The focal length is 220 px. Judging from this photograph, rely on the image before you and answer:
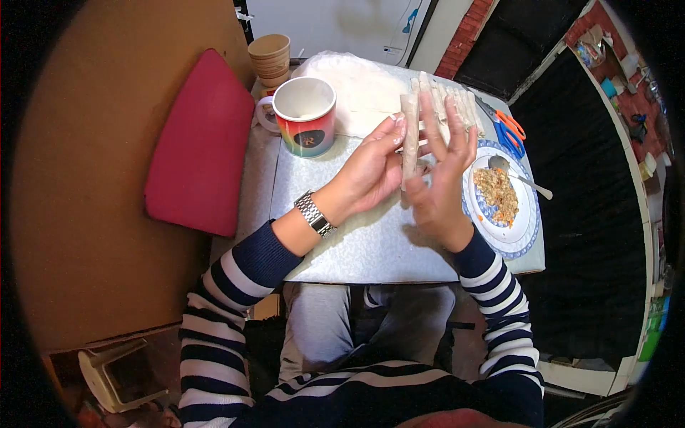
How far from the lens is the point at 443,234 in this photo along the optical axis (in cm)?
22.7

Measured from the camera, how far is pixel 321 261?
0.933 ft

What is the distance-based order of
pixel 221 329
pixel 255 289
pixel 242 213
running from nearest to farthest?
pixel 221 329 → pixel 255 289 → pixel 242 213

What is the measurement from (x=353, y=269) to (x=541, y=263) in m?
0.40

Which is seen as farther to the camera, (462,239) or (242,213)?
(242,213)

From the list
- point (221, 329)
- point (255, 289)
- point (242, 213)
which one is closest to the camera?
point (221, 329)

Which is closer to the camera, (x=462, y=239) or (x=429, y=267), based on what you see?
(x=462, y=239)

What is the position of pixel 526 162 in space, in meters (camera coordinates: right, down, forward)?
(0.418, -0.122, 0.357)

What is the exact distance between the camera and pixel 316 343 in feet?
1.15

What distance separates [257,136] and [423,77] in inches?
13.26

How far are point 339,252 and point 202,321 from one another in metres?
0.20

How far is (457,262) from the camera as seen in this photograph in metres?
0.28

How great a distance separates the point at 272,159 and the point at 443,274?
30.9cm

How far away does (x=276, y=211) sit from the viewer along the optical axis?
298 millimetres

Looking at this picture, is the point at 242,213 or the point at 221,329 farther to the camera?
the point at 242,213

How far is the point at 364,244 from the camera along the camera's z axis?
298 millimetres

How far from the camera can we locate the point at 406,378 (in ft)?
0.70

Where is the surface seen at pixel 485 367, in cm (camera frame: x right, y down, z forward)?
(19.9, 21.1, 20.1)

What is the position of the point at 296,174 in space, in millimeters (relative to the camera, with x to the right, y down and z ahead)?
(-68, -61, 314)

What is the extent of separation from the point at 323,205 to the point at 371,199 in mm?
56

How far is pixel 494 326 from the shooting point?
0.838 ft

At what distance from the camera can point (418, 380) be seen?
212 mm

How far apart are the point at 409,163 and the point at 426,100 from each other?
82mm
